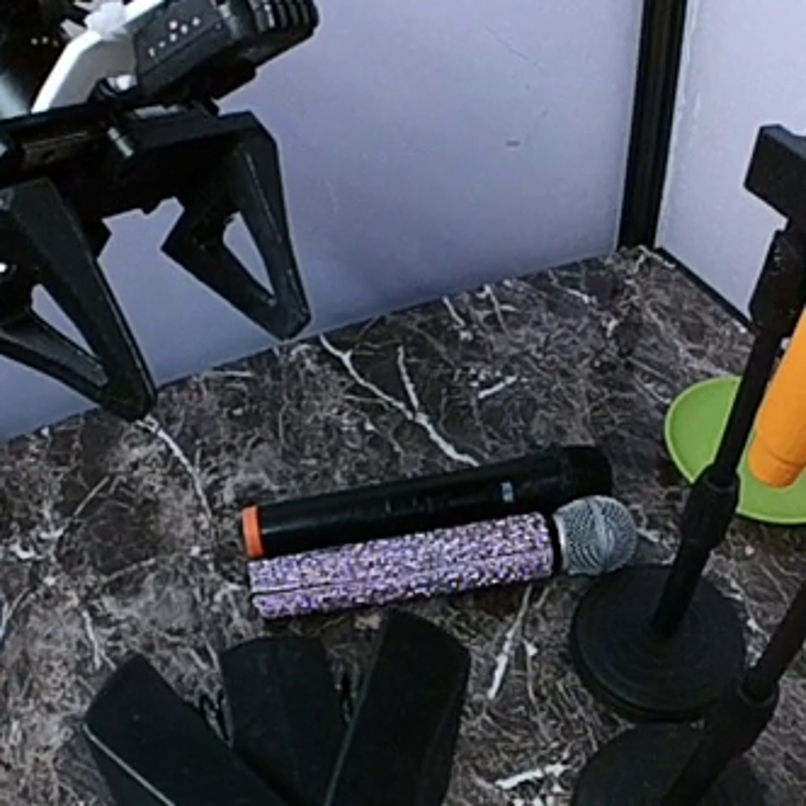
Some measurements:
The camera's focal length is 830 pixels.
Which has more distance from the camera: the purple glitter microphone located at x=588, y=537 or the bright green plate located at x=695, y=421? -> bright green plate
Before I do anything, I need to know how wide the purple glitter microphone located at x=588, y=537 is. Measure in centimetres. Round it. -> 4
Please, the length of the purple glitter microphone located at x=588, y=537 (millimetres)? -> 235
